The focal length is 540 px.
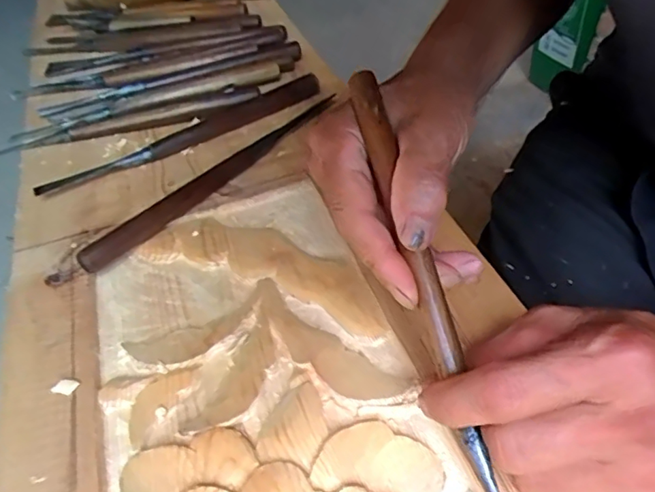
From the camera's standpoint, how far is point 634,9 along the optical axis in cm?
28.8

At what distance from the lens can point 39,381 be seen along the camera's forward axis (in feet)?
1.01

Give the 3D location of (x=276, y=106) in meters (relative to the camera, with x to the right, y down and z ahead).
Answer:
(-0.047, -0.127, 0.488)

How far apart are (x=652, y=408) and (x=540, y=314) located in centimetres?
6.9

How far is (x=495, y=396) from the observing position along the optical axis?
0.20m

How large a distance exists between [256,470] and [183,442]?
4.4 centimetres

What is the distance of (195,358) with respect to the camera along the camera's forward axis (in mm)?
310

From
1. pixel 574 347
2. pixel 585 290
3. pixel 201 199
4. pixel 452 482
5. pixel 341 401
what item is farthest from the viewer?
pixel 201 199

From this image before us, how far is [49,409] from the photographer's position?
0.29m

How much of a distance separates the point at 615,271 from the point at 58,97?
53.9cm

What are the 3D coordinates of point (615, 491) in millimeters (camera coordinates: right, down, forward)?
(108, 92, 201)

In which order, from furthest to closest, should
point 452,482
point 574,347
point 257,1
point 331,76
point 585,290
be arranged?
1. point 257,1
2. point 331,76
3. point 585,290
4. point 452,482
5. point 574,347

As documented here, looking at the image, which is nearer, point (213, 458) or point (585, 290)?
point (213, 458)

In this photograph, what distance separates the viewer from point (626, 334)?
0.656 feet

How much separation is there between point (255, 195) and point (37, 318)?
0.17m

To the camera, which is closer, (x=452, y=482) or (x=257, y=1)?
(x=452, y=482)

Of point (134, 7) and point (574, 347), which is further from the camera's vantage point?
point (134, 7)

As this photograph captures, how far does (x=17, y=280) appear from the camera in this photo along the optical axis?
0.36m

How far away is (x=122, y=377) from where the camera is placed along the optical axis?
0.31m

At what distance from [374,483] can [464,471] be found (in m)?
0.04

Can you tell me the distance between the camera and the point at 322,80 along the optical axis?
51.2 centimetres

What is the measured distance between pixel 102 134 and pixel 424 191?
14.40 inches

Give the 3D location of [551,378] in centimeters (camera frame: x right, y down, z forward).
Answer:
(8.3, 4.9, 19.8)
